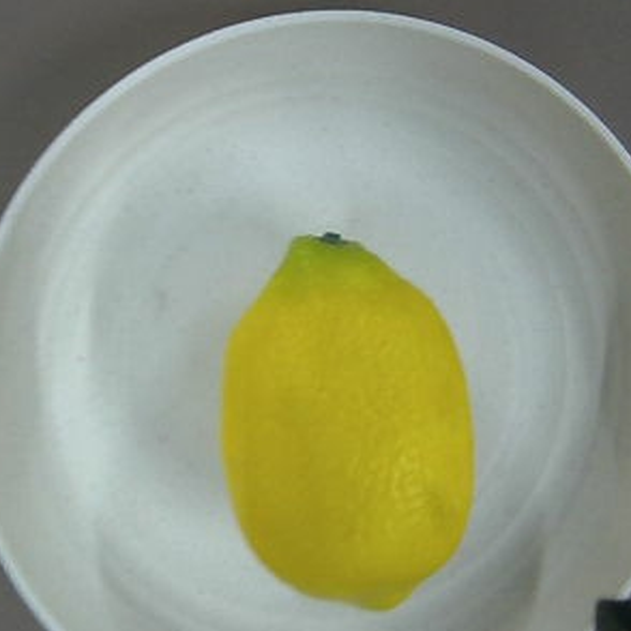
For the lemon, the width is 5.9 centimetres.
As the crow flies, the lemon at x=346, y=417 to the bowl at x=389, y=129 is 9.3 centimetres.
